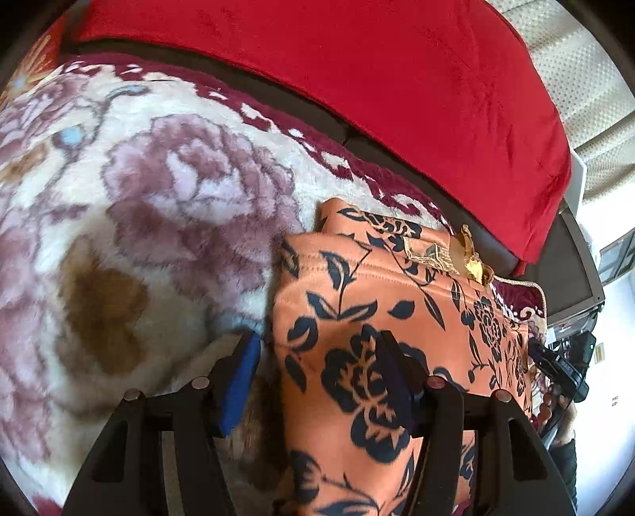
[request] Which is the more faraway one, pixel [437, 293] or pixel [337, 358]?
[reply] Pixel [437, 293] lies farther out.
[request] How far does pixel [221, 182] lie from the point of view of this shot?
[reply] 155 mm from the camera.
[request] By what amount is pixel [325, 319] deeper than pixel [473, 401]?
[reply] About 58 mm.
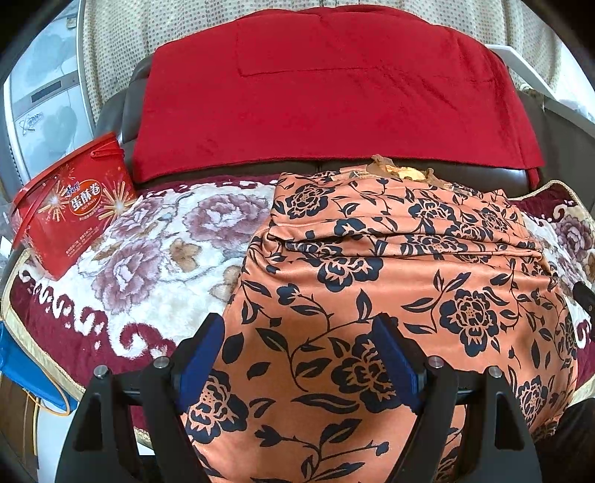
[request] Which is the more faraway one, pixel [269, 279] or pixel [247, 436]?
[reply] Pixel [269, 279] lies farther out.
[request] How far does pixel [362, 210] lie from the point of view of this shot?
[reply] 280 mm from the camera.
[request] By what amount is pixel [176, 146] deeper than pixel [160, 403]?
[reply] About 454 mm.
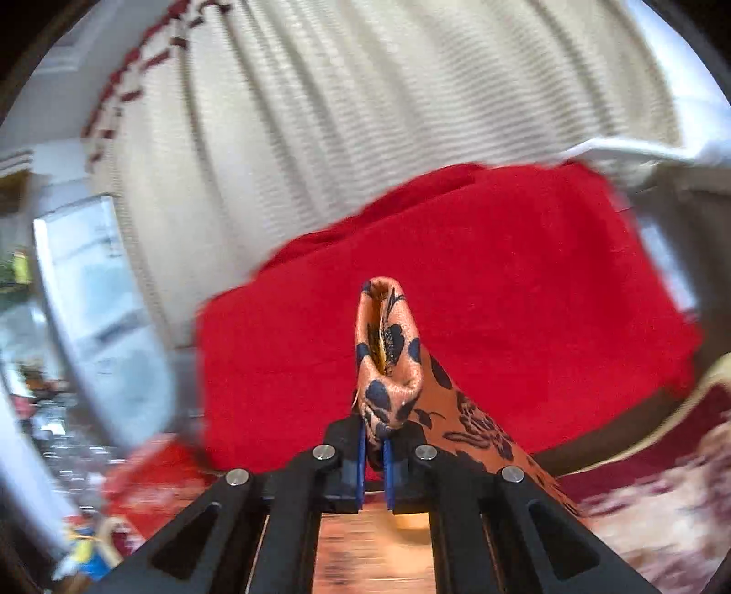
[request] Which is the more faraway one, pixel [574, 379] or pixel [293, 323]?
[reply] Pixel [293, 323] lies farther out.
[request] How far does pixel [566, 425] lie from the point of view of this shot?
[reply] 365 mm from the camera.
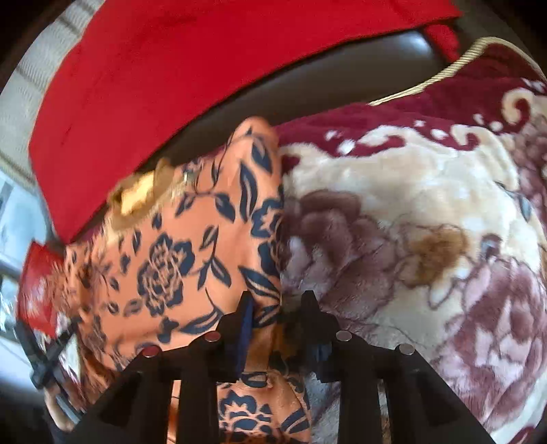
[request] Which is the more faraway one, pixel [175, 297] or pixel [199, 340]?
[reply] Pixel [175, 297] lies farther out.
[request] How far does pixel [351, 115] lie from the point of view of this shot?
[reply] 207 mm from the camera.
